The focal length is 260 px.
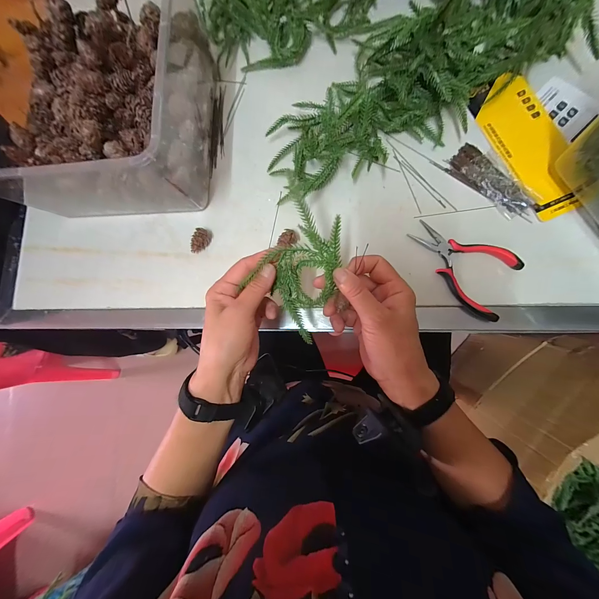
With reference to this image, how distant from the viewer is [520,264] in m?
0.307

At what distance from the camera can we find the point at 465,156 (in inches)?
13.31

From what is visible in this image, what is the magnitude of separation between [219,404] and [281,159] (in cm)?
33.1

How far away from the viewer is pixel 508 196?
32.0 cm

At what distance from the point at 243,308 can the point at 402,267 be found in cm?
21.8

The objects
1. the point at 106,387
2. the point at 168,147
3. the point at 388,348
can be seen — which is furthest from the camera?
the point at 106,387

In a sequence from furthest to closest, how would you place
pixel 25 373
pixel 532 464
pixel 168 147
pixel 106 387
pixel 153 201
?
pixel 106 387 → pixel 25 373 → pixel 532 464 → pixel 153 201 → pixel 168 147

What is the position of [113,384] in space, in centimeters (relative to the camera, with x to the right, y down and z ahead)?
(-132.6, 60.4, 184.1)

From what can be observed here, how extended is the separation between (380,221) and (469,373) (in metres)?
0.711

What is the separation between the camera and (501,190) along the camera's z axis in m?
0.319

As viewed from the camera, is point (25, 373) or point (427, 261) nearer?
point (427, 261)

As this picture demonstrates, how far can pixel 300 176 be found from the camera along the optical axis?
0.356 m

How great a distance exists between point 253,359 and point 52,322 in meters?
0.353

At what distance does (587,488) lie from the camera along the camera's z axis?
0.705 m

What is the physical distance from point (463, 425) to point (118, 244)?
0.503 meters

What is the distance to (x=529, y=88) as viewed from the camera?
0.334 m

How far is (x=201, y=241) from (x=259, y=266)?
158 millimetres

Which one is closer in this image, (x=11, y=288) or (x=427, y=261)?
(x=427, y=261)

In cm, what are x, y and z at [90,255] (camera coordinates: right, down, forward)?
(-31.9, -6.8, 39.5)

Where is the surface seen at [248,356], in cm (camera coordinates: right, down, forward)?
(-5.0, 5.6, 25.4)

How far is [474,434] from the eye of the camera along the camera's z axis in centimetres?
24.8

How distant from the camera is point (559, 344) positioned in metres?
0.709

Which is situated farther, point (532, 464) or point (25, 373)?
point (25, 373)
